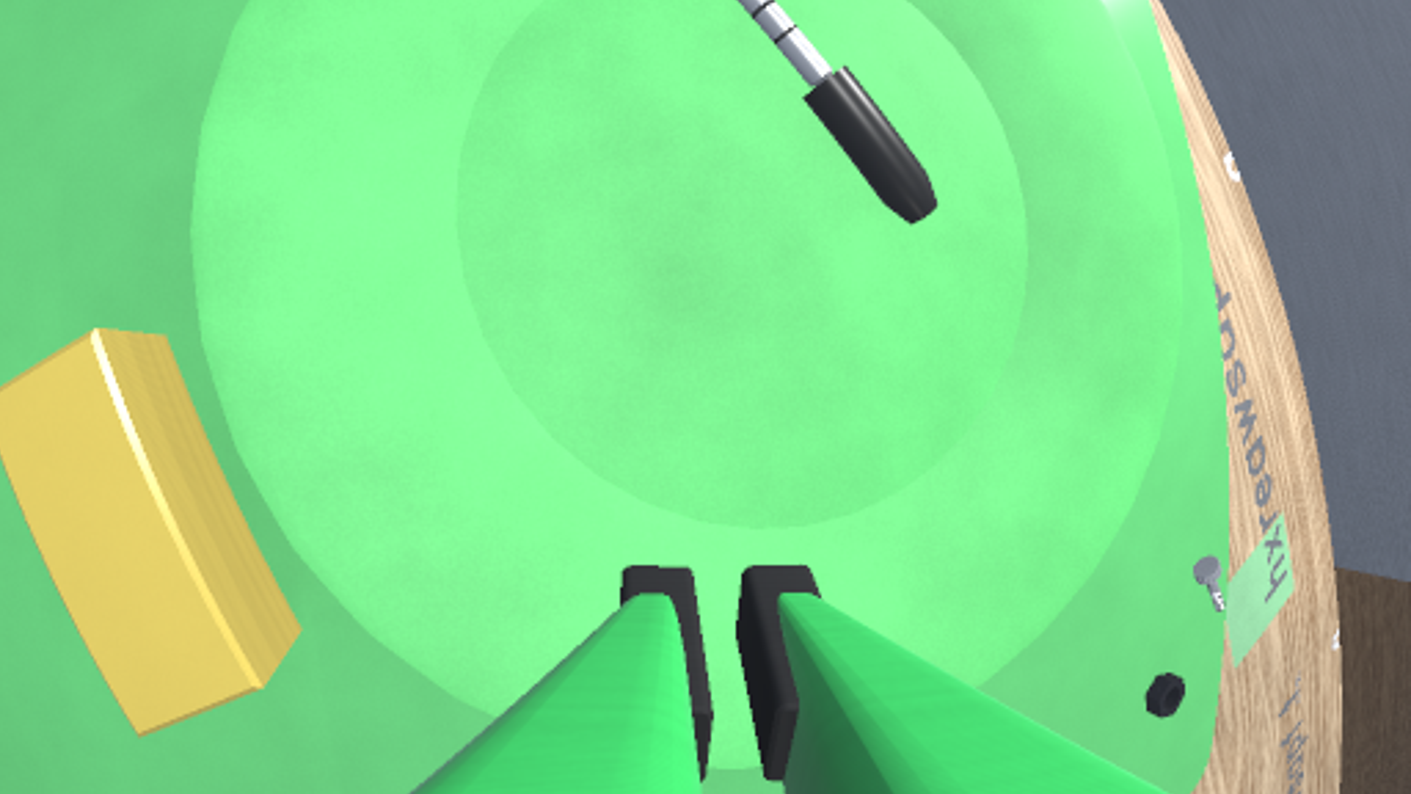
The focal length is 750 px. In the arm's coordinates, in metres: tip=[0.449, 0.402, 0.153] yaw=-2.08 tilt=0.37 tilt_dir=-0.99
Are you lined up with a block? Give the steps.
Block: pixel (139, 527)
Where the gripper would land: (629, 518)
Error right in the picture ≈ -0.087 m
Error up in the picture ≈ 0.003 m
Picture right, in the arm's axes = (cos(yaw), sin(yaw)) = (cos(-2.08), sin(-2.08)) = (-0.487, -0.873)
Picture up, in the arm's axes = (-sin(yaw), cos(yaw)) = (0.873, -0.487)
Move = error right * picture right + error up * picture up = -0.087 * (-0.487, -0.873) + 0.003 * (0.873, -0.487) = (0.045, 0.074) m
Goal = tip + move = (0.449, 0.402) + (0.045, 0.074) = (0.494, 0.476) m
Distance to move = sqrt(0.045^2 + 0.074^2) = 0.087 m
Lined up (within 0.02 m)? 0.087 >= 0.02, so no
